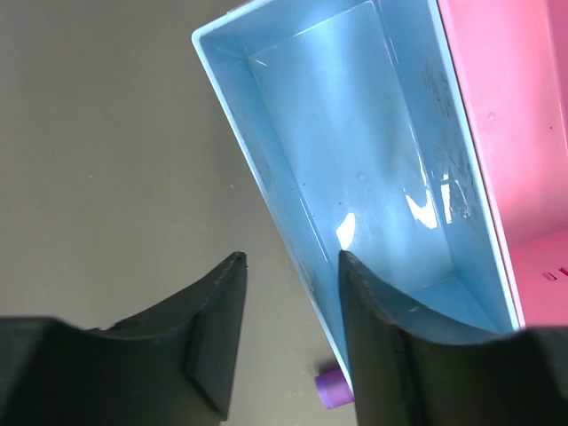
<question>I'd like the distance from the camera to the spot at pixel (134, 67).</question>
<answer>Approximately 0.179 meters.</answer>
<question>Identify the one closer to the camera: the spot at pixel (493, 324) or the spot at pixel (151, 147).</question>
<answer>Closer: the spot at pixel (493, 324)</answer>
<question>Estimate the distance from the camera to the spot at pixel (292, 68).</question>
<answer>Maybe 0.174 meters.</answer>
